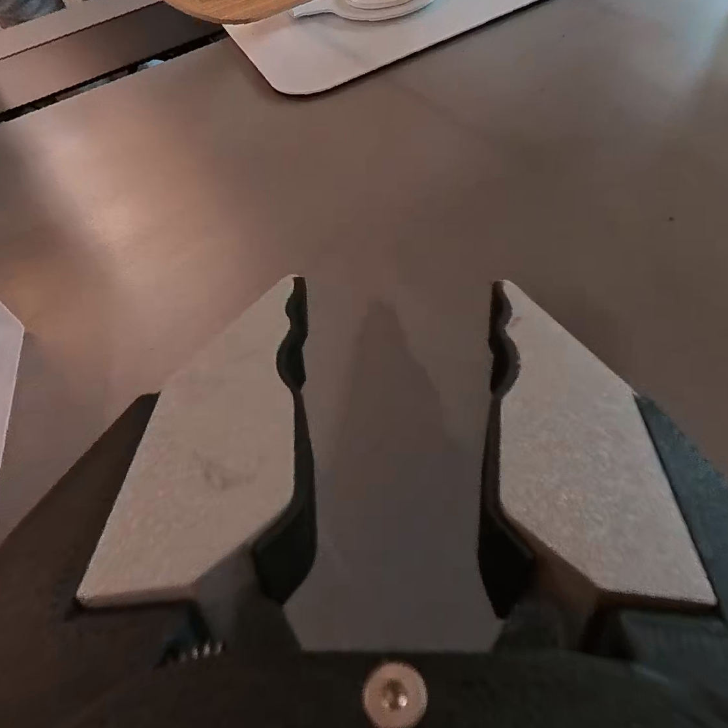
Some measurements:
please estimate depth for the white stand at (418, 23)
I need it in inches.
13.5 inches

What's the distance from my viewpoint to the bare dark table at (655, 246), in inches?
8.3 inches

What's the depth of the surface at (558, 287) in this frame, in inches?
8.3 inches

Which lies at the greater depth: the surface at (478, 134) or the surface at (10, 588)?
the surface at (478, 134)

